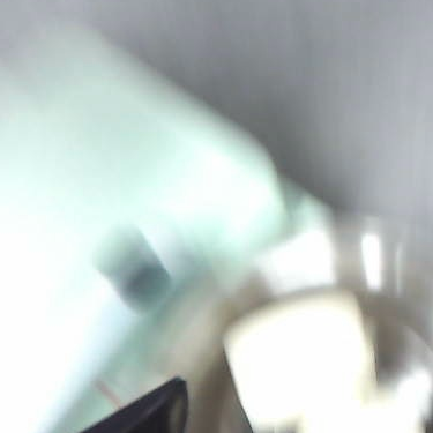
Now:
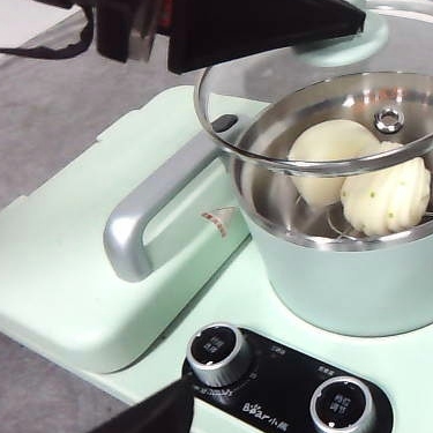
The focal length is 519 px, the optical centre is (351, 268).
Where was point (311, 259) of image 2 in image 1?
out of view
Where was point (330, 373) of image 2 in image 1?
out of view
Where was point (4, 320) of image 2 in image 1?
out of view
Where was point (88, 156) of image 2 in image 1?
out of view
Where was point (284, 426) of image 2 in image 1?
out of view
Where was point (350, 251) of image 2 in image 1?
out of view
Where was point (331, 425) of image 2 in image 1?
out of view
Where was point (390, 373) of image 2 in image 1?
out of view
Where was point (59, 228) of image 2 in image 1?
out of view
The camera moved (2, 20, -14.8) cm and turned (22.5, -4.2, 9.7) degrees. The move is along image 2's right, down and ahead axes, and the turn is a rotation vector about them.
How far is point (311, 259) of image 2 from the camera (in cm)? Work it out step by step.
Match in image 1: out of view, so can't triangulate
Depth ≈ 27.4 cm
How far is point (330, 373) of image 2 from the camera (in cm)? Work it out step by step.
Match in image 1: out of view, so can't triangulate
Depth ≈ 30.3 cm
